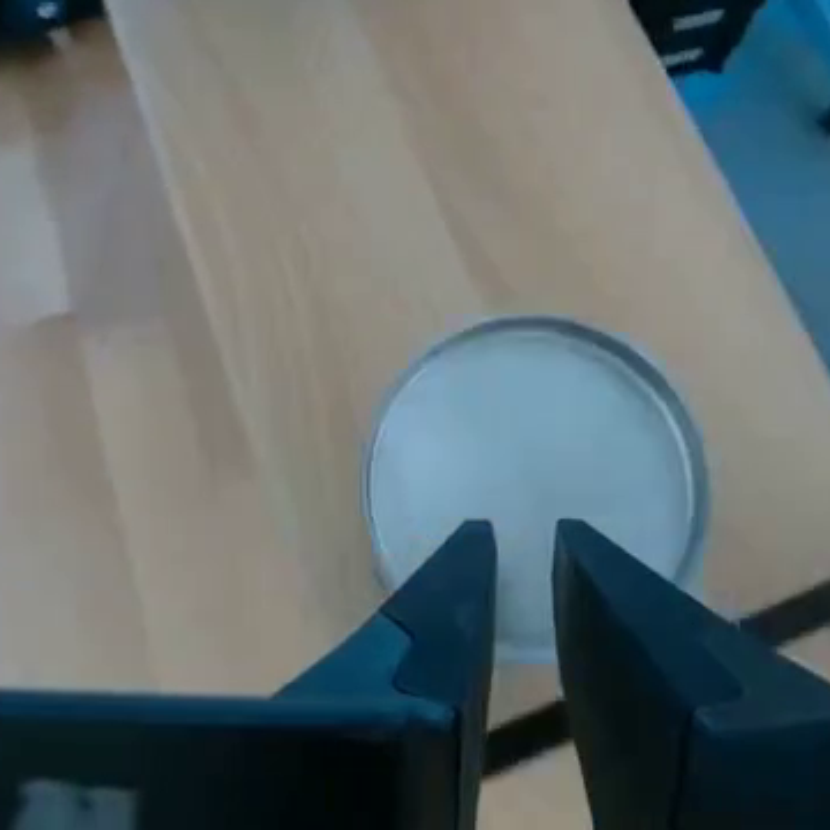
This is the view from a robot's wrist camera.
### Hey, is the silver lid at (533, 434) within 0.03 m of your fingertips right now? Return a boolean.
false

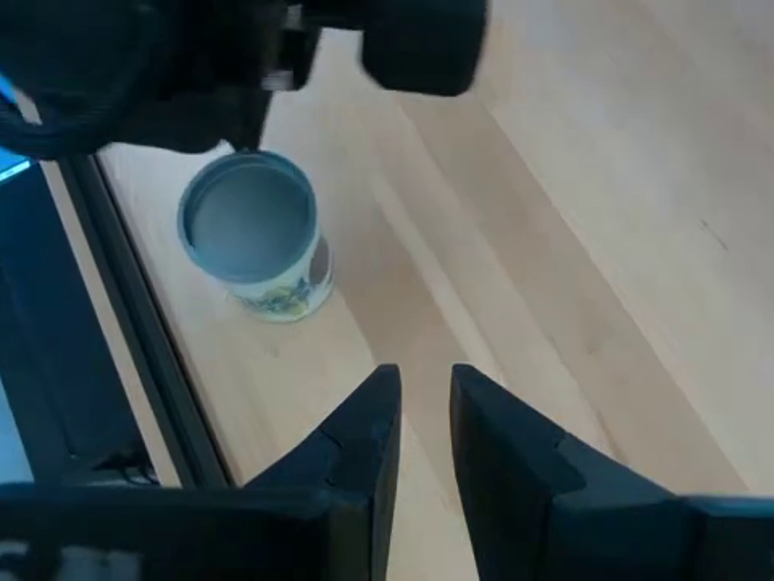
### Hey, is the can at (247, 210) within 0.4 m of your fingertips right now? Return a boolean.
true

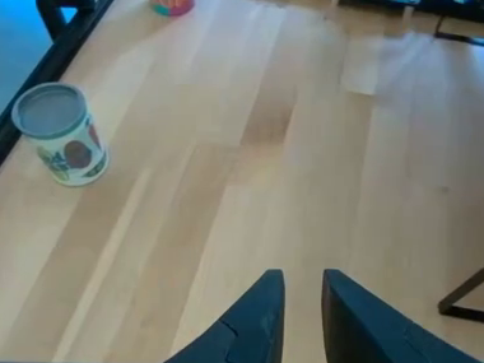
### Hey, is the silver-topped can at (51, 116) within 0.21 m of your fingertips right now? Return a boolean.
false

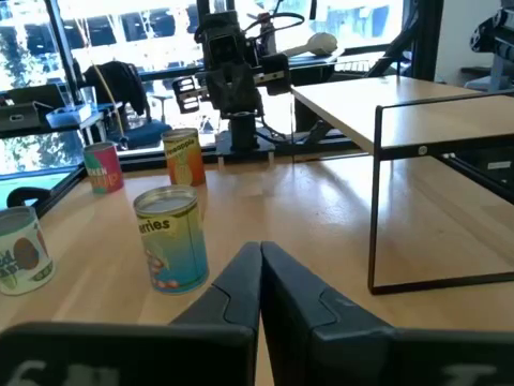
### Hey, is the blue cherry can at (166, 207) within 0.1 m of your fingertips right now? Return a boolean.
false

